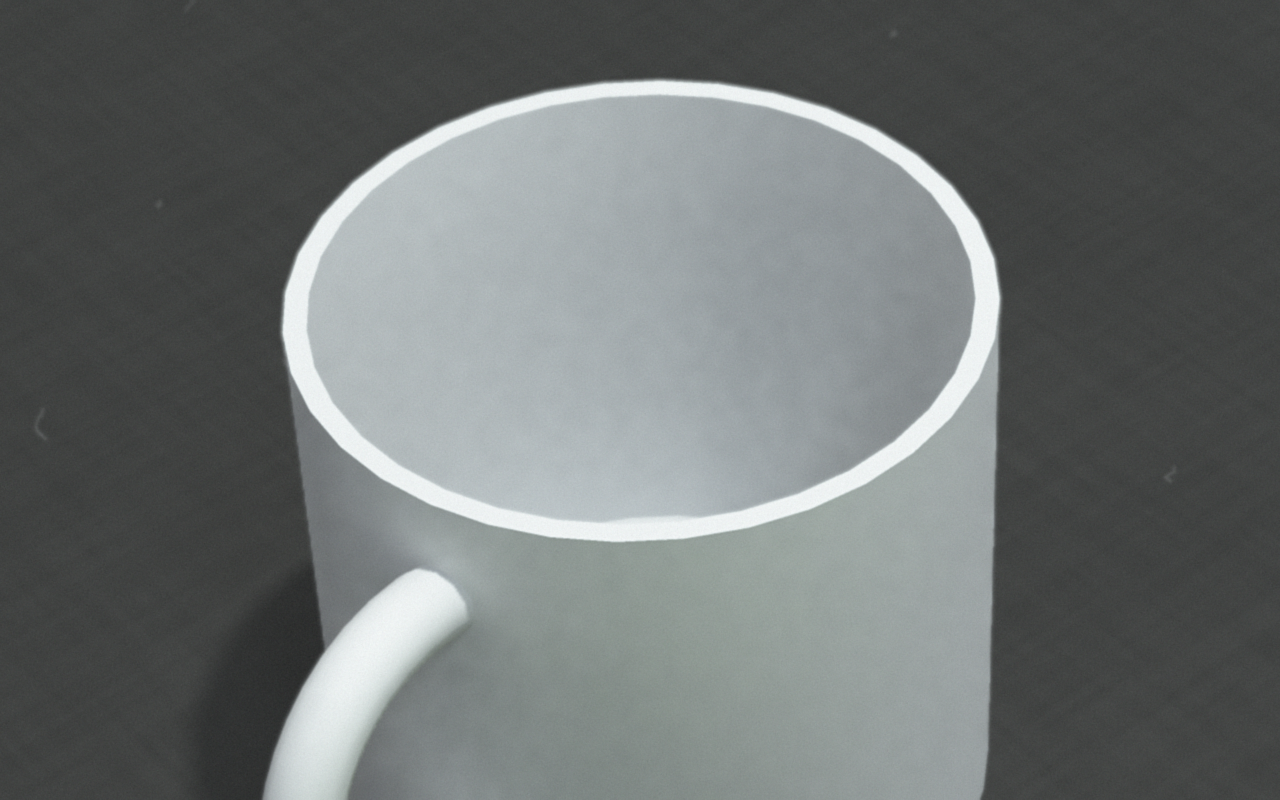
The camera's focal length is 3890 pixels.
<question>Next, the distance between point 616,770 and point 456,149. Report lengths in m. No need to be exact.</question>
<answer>Around 0.09 m, point to point.</answer>
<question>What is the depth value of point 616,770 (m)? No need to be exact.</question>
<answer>Roughly 0.49 m.</answer>
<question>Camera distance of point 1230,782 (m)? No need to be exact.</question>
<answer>0.54 m.</answer>
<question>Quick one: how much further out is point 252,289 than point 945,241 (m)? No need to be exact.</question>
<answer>Approximately 0.12 m.</answer>
